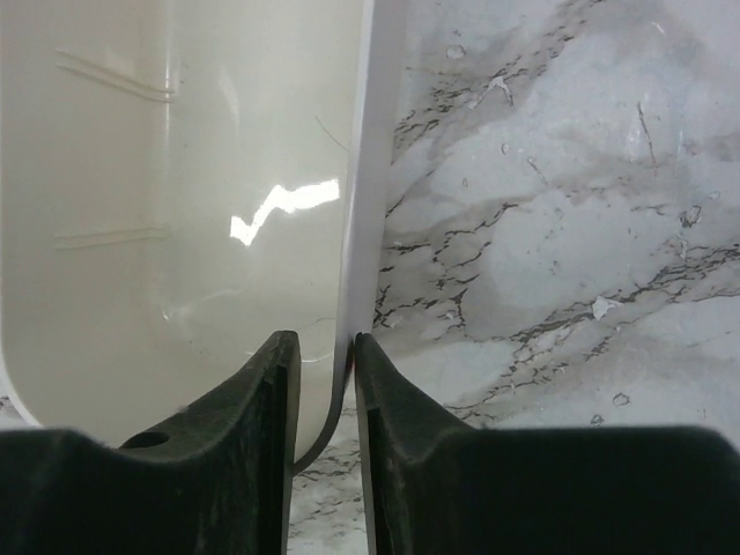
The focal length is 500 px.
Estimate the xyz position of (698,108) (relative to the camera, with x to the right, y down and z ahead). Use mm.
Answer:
(114, -59, 178)

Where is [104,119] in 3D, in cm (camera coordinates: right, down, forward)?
(-9.8, -5.8, 17.9)

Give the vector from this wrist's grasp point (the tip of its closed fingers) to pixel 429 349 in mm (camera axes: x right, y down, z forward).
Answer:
(37, 9, 55)

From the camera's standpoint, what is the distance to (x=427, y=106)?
0.620ft

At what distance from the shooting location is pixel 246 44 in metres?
0.19

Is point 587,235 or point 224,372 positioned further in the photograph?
point 224,372

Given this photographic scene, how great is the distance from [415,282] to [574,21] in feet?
0.35

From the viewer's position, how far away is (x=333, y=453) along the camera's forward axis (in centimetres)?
21.6

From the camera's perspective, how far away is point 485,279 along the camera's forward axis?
0.20m

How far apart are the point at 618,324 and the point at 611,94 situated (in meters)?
0.08

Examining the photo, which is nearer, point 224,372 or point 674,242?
point 674,242

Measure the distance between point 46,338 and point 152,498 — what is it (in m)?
0.15

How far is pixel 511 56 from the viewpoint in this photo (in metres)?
0.18

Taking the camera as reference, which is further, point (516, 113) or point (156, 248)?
point (156, 248)

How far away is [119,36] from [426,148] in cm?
12.1

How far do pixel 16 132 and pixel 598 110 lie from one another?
0.20m

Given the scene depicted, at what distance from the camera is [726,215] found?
182mm

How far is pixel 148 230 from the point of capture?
0.20m

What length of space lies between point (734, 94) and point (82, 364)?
248 millimetres

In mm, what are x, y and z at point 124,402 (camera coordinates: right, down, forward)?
(-91, 47, 181)

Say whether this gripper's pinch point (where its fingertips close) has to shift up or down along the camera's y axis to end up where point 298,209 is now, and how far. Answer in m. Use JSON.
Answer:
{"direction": "up", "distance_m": 0.046}

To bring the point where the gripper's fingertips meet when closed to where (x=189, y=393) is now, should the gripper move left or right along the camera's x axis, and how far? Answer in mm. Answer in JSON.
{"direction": "left", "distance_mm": 60}

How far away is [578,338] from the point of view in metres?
0.20

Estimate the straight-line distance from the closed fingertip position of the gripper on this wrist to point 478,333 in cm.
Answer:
7.6

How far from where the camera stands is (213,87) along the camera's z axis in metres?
0.19
